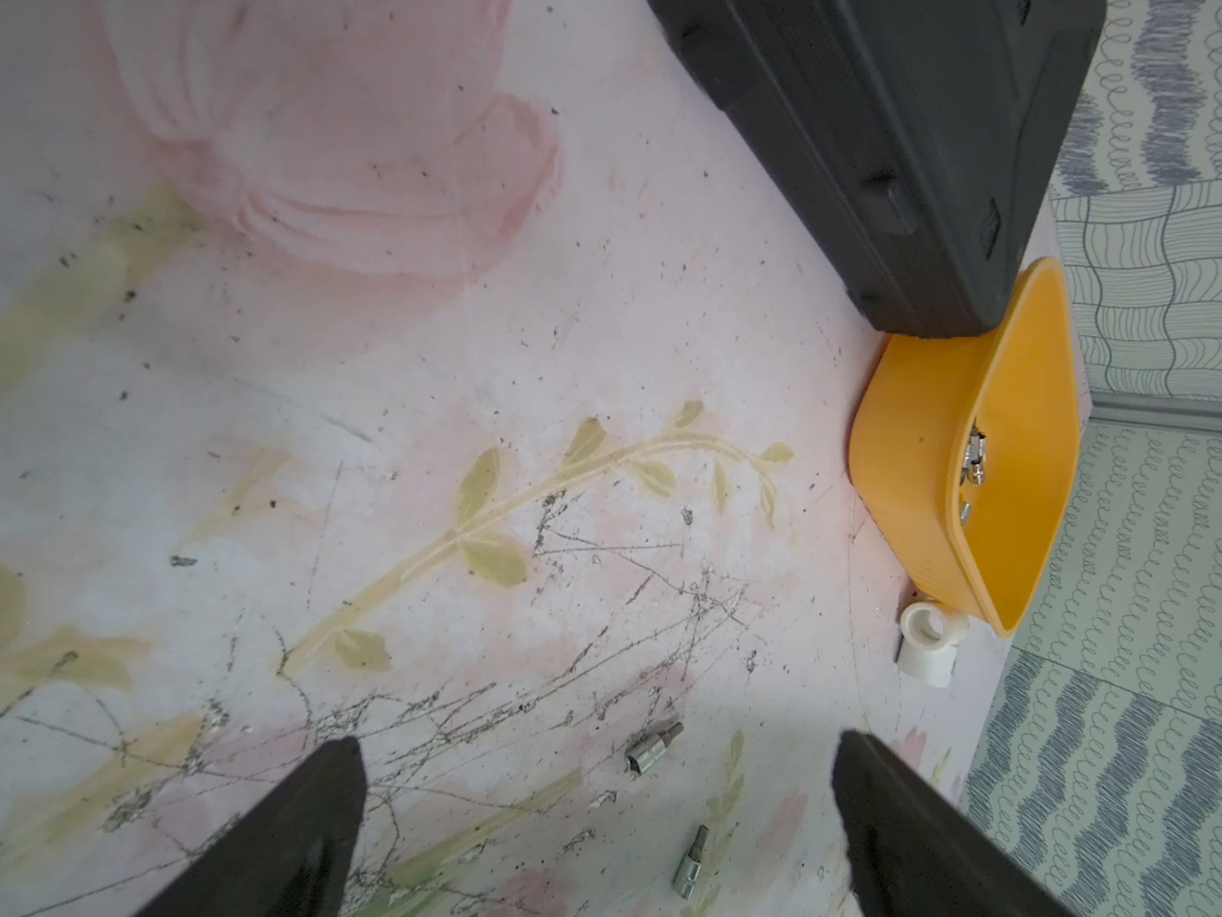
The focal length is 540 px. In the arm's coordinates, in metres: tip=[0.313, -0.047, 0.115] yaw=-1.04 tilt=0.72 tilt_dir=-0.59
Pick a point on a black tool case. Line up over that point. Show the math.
Black tool case: pixel (903, 107)
Going straight down, the gripper lands at: (409, 589)
Error right in the image ~ 0.151 m
Error up in the image ~ 0.146 m
Image right, in the arm's axes = (cos(yaw), sin(yaw)) = (cos(-1.04), sin(-1.04)) = (0.506, -0.862)
Image up, in the arm's axes = (-sin(yaw), cos(yaw)) = (0.862, 0.506)
Move = error right * image right + error up * image up = 0.151 * (0.506, -0.862) + 0.146 * (0.862, 0.506) = (0.202, -0.056) m
New position = tip + move = (0.313, -0.047) + (0.202, -0.056) = (0.515, -0.103) m
Length of the move = sqrt(0.202**2 + (-0.056)**2) = 0.210 m
Lined up before moving (within 0.02 m)? 0.210 >= 0.02, so no
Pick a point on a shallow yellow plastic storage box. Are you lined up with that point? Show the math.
Shallow yellow plastic storage box: pixel (903, 439)
Going straight down, the gripper lands at: (409, 589)
Error right in the image ~ 0.254 m
Error up in the image ~ 0.028 m
Image right, in the arm's axes = (cos(yaw), sin(yaw)) = (cos(-1.04), sin(-1.04)) = (0.506, -0.862)
Image up, in the arm's axes = (-sin(yaw), cos(yaw)) = (0.862, 0.506)
Move = error right * image right + error up * image up = 0.254 * (0.506, -0.862) + 0.028 * (0.862, 0.506) = (0.153, -0.205) m
New position = tip + move = (0.313, -0.047) + (0.153, -0.205) = (0.466, -0.252) m
Length of the move = sqrt(0.153**2 + (-0.205)**2) = 0.256 m
Lined up (within 0.02 m)? 0.256 >= 0.02, so no
